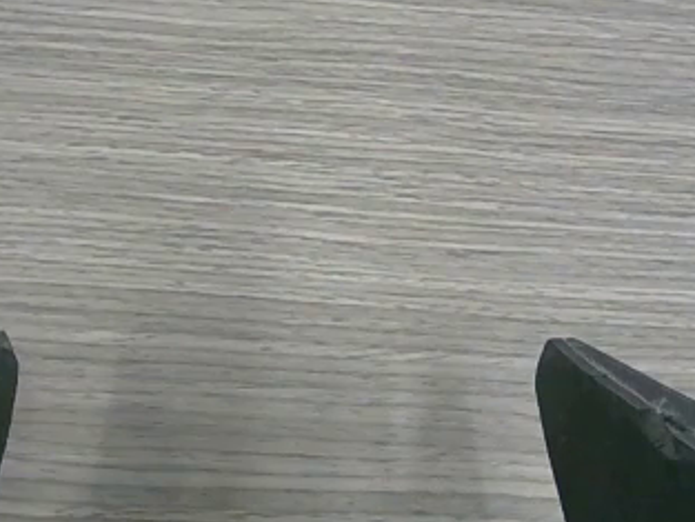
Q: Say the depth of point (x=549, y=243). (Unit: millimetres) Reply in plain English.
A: Roughly 220 millimetres.
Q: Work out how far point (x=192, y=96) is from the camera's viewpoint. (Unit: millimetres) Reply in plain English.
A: 227 millimetres or so.
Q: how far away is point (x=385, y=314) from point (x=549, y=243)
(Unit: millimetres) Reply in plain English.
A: Around 46 millimetres.
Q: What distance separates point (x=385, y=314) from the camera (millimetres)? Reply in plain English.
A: Around 207 millimetres.
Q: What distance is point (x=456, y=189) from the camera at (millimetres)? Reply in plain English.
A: I'd estimate 223 millimetres.
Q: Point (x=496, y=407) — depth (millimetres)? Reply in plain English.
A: Looks like 201 millimetres.
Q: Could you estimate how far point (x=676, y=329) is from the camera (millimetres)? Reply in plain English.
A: Roughly 213 millimetres from the viewpoint.
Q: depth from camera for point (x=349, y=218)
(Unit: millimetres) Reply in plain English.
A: 217 millimetres from the camera.
